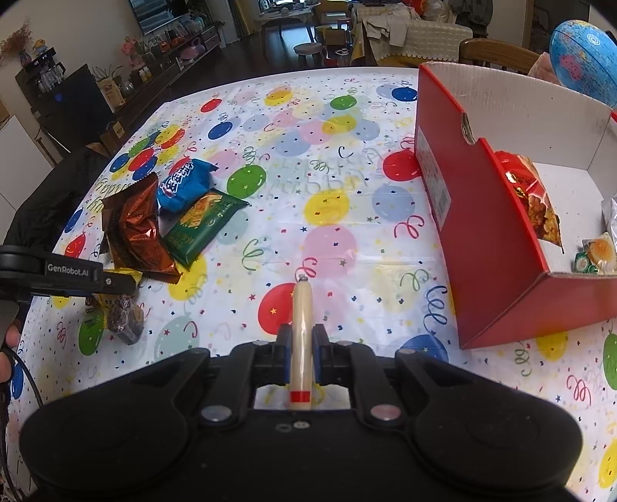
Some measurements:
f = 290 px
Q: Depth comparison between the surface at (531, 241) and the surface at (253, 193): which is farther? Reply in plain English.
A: In this photo, of the surface at (531, 241) and the surface at (253, 193), the more distant one is the surface at (253, 193).
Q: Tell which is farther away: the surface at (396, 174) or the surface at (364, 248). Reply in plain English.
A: Depth comparison of the surface at (396, 174) and the surface at (364, 248): the farther is the surface at (396, 174).
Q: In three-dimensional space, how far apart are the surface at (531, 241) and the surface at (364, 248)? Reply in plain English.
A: The distance separating the surface at (531, 241) and the surface at (364, 248) is roughly 0.147 m.
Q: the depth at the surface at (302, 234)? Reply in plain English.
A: Along the camera's viewing axis, the surface at (302, 234) is 0.248 m out.
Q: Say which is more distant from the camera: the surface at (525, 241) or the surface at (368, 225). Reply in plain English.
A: Between the surface at (525, 241) and the surface at (368, 225), the object deeper in the scene is the surface at (368, 225).
